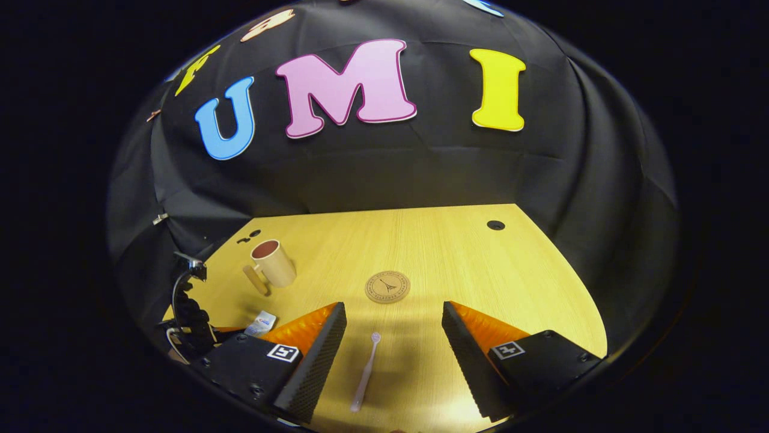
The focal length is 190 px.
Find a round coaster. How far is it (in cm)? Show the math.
Position in the image: (388, 286)
Opposite edges: (365, 287), (410, 287)
Apparent size = 410 - 365 = 45 px
True size ≈ 9.0 cm
Depth = focal length × true size / apparent size = 190 × 9.0 / 45 = 38.0 cm
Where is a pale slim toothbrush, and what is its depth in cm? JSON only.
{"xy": [375, 335], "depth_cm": 26.8}
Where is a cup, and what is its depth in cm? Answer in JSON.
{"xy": [273, 263], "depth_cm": 35.0}
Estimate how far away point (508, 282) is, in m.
0.31
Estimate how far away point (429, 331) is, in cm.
26.3
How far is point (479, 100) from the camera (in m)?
0.37
